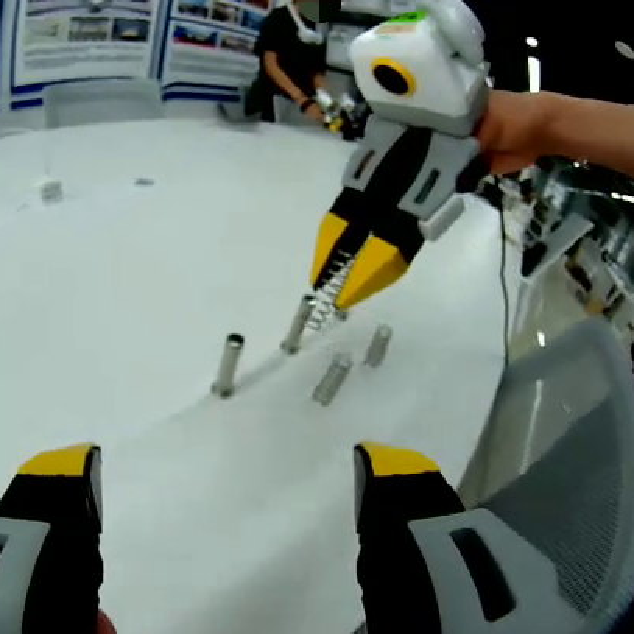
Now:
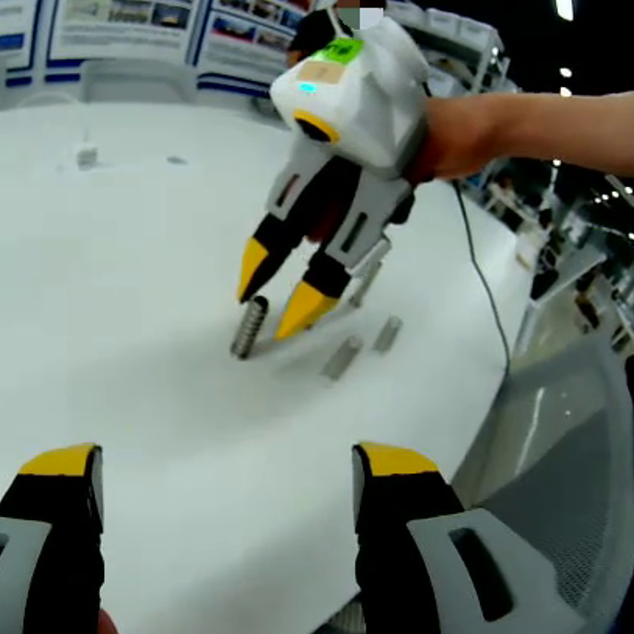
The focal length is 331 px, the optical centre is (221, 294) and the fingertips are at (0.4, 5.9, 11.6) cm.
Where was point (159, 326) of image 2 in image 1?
[142, 369]
